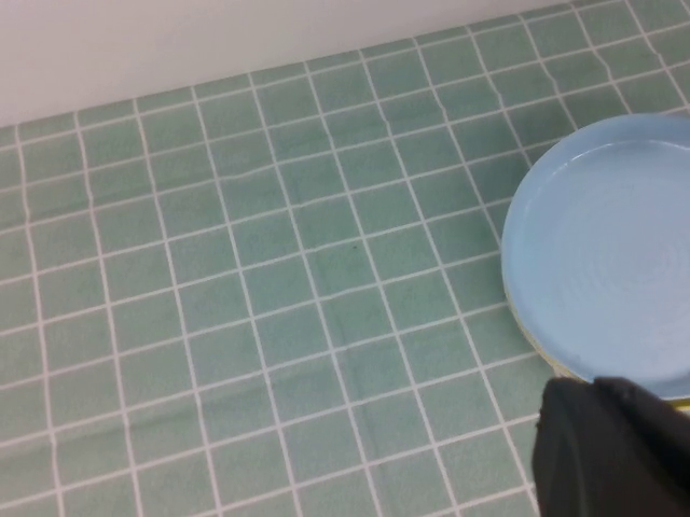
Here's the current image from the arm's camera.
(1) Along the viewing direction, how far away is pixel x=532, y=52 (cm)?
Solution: About 60.5 cm.
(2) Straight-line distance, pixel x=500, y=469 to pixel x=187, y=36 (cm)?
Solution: About 42.2 cm.
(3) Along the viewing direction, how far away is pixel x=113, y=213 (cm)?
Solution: About 54.0 cm.
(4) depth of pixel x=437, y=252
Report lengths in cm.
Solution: About 51.8 cm.
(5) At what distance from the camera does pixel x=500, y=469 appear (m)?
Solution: About 0.442 m.
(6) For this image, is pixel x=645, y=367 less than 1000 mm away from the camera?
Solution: Yes.
